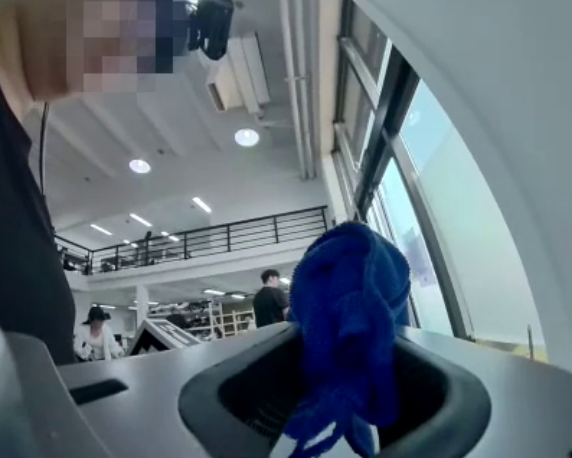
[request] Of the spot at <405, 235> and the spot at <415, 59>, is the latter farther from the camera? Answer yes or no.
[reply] no
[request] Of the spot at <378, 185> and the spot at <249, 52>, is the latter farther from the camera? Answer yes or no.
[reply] yes
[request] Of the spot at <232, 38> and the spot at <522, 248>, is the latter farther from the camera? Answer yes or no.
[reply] no
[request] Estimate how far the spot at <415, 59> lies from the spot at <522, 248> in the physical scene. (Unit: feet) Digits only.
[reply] 2.8
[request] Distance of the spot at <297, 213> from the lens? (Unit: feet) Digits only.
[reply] 18.0
